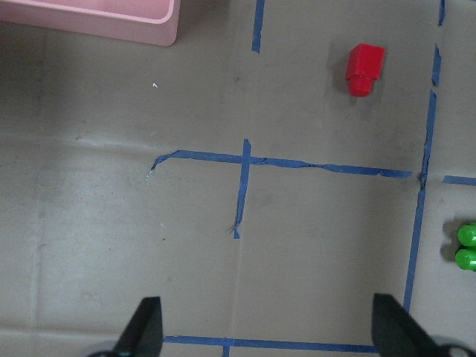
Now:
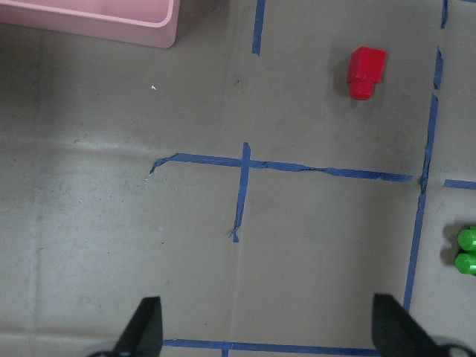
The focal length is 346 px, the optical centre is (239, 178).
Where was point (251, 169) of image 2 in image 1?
[251, 165]
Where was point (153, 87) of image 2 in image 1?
[154, 85]
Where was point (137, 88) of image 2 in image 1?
[138, 85]
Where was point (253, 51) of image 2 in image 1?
[253, 49]
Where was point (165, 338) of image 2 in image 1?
[166, 334]
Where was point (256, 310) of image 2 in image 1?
[257, 306]
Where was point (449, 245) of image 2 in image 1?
[449, 241]
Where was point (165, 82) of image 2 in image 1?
[166, 79]
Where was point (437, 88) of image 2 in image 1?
[435, 84]
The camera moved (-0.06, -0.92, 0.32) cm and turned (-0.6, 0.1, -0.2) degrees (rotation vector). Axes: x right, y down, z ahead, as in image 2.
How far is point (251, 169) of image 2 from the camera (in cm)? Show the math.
Match in image 1: (251, 165)
Lens distortion: small
With the camera's turn undone = (251, 165) rotated by (0.6, -0.1, 0.2) degrees = (250, 161)
Parallax in y = 161 - 169 = -8 px, too small to triangulate
Depth by eye ≈ 43.6 cm
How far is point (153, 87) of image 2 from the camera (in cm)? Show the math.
Match in image 1: (154, 85)
Lens distortion: small
With the camera's turn undone = (154, 85) rotated by (0.6, -0.1, 0.2) degrees = (153, 81)
Parallax in y = 81 - 87 = -6 px, too small to triangulate
Depth by eye ≈ 41.8 cm
